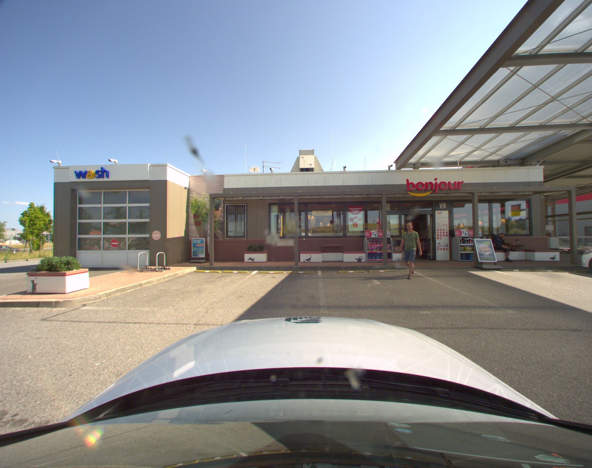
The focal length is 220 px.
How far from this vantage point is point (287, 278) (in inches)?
306

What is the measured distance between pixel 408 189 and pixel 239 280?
7.45m

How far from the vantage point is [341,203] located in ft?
35.7

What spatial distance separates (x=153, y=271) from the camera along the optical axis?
7.98m

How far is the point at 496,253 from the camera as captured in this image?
32.7ft

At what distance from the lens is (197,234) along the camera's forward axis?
1123 cm

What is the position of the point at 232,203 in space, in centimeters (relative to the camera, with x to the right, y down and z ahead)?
(-344, -148, 1121)

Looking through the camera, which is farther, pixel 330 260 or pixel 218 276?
pixel 330 260

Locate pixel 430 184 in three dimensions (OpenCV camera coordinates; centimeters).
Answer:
(629, -229, 1070)

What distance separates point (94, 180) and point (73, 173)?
0.99 metres

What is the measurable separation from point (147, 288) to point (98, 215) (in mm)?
8938

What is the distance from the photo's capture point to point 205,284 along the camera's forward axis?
6.61m

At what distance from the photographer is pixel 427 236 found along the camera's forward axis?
1232 cm

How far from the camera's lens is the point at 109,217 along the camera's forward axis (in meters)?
12.4

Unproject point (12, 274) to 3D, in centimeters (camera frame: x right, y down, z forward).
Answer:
(-1146, 164, 884)

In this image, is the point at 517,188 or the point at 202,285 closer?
the point at 202,285

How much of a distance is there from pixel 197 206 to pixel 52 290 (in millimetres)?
6679

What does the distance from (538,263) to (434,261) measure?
3.63 metres

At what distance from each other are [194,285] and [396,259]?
8.40 metres

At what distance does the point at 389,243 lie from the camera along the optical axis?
10501 mm
